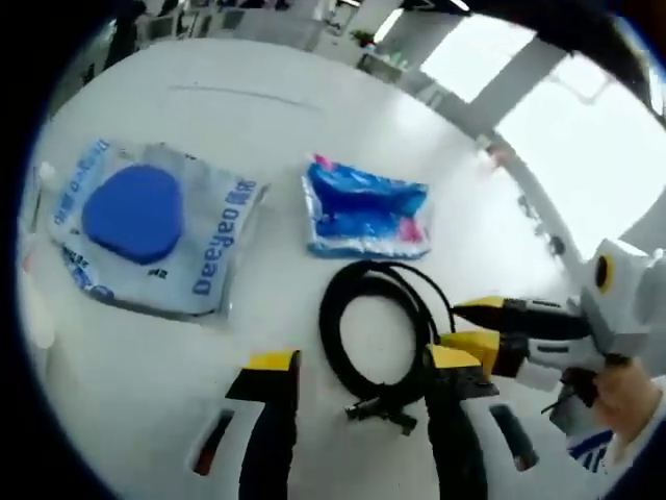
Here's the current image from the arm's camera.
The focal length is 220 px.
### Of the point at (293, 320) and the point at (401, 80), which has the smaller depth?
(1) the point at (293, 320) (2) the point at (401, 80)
1

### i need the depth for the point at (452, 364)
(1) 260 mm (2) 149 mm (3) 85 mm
3

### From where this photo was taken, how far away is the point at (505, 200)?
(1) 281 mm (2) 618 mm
2

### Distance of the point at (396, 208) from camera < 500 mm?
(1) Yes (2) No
1

